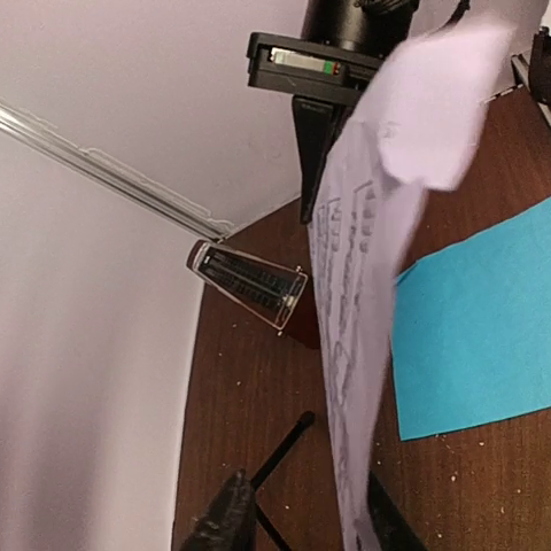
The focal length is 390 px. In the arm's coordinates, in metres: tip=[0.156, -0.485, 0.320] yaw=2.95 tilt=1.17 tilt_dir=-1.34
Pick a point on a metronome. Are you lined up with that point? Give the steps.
Metronome: at (278, 293)
Spot straight below the gripper: (533, 478)
Gap right in the image ≈ -0.231 m
Gap up in the image ≈ 0.251 m
Image right, in the arm's axes = (cos(yaw), sin(yaw)) = (cos(2.95), sin(2.95)) = (-0.982, 0.190)
Image up, in the arm's axes = (-sin(yaw), cos(yaw)) = (-0.190, -0.982)
Move = gap right × image right + gap up × image up = -0.231 × (-0.982, 0.190) + 0.251 × (-0.190, -0.982) = (0.179, -0.290) m
Target = tip + move = (0.156, -0.485) + (0.179, -0.290) = (0.335, -0.775) m
Length of the move = √(0.179² + (-0.290)²) = 0.341 m
Lined up (within 0.02 m)? 0.341 ≥ 0.02, so no
